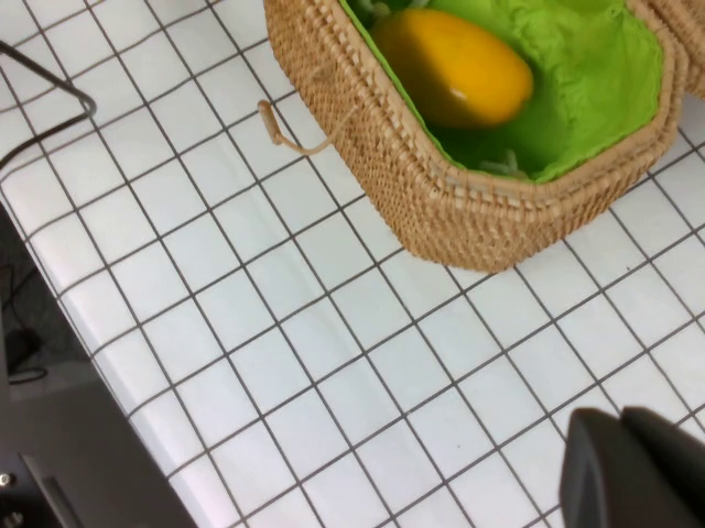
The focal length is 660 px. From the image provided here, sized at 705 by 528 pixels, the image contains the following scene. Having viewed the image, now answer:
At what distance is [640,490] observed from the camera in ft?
0.293

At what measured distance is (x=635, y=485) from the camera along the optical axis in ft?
0.295

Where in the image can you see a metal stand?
(63, 84)

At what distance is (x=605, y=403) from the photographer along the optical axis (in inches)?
15.94

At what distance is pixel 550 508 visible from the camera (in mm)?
394
